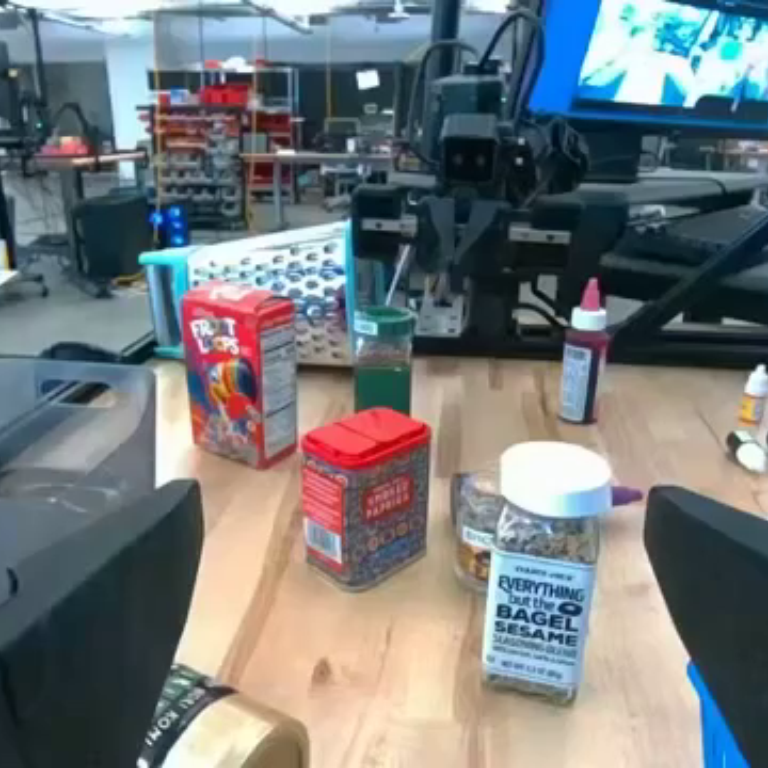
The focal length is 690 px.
Vertical direction of the seasoning jar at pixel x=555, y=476 from the red box at pixel x=237, y=318 in the frame: down
To place the seasoning jar at the red box at pixel x=237, y=318, the robot would have to move it horizontally to the left in the image.
toward the seasoning jar, the camera-relative depth direction for the red box at pixel x=237, y=318: closer
